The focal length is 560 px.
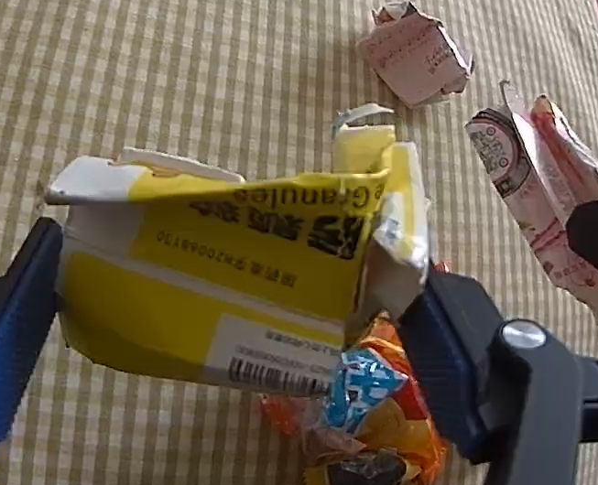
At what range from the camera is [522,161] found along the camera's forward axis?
0.20 meters

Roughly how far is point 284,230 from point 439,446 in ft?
0.61

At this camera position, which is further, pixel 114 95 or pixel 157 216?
pixel 114 95

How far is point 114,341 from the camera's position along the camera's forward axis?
10.6 cm

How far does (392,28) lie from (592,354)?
27.4 cm

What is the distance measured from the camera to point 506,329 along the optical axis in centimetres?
8.7

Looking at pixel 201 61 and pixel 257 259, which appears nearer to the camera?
pixel 257 259

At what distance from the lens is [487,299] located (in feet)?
0.32

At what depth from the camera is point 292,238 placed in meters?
0.10

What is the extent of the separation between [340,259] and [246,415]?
0.565 ft

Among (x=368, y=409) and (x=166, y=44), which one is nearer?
(x=368, y=409)

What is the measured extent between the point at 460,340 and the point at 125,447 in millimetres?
185

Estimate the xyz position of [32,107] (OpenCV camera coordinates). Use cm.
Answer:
(-11.9, -5.6, 22.7)

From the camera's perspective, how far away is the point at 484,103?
0.36 metres

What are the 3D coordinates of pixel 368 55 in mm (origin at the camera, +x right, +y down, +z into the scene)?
(41, -104, 306)

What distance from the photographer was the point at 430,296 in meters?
0.10

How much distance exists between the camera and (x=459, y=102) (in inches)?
13.67

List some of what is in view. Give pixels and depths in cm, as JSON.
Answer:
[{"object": "crushed yellow carton", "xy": [236, 268], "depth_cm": 10.3}, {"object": "crumpled pink carton", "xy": [415, 53], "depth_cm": 30.7}]
